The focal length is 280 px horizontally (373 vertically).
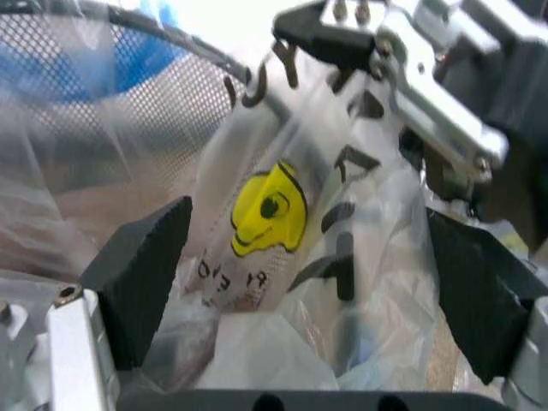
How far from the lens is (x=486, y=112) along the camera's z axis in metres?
0.100

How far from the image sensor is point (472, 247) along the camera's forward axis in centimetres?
8.6

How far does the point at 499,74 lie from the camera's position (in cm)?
10.1

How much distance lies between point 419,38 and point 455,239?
53 mm

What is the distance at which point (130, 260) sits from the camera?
81 millimetres

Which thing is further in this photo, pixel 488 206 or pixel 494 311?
pixel 488 206

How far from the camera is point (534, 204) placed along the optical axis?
0.104 m

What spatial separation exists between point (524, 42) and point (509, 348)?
0.078 m

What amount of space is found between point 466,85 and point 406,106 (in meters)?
0.026

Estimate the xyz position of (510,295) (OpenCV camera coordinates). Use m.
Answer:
(0.062, 0.017, 0.073)

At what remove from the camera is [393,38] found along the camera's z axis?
3.85 inches

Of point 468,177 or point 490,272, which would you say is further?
point 468,177

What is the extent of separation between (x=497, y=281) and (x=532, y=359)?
0.015m

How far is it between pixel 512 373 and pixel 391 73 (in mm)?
80

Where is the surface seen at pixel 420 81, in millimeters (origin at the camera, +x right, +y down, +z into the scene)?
(51, -33, 97)

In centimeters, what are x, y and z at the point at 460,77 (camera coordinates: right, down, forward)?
(7.2, -3.8, 10.7)

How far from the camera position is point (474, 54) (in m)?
0.106

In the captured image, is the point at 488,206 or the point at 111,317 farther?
the point at 488,206

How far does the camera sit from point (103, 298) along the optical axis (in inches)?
2.88

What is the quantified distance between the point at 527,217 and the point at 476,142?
0.035 m

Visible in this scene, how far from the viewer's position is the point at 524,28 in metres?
0.097
